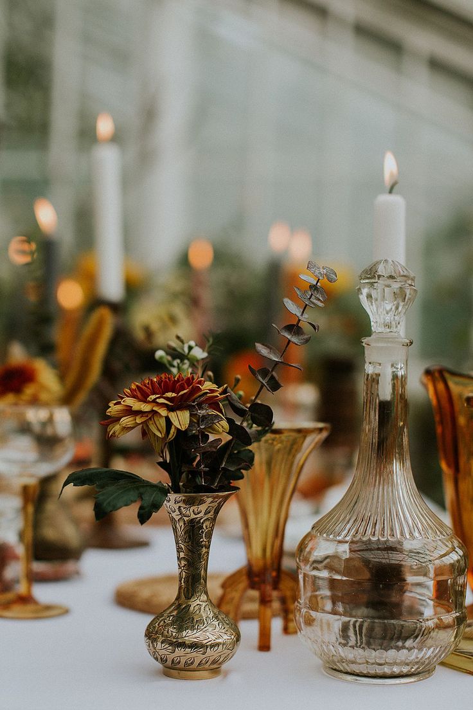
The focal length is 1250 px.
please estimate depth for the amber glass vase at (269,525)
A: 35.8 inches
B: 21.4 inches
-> A
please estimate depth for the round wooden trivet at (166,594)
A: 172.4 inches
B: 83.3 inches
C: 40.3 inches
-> C
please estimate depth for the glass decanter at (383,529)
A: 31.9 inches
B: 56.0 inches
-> A
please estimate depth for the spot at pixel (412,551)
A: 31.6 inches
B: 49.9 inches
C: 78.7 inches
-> A
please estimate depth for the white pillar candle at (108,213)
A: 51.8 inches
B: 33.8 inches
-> A
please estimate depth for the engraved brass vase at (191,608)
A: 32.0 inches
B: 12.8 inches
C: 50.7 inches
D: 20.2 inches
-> A
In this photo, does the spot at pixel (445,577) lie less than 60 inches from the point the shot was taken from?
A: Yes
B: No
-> A
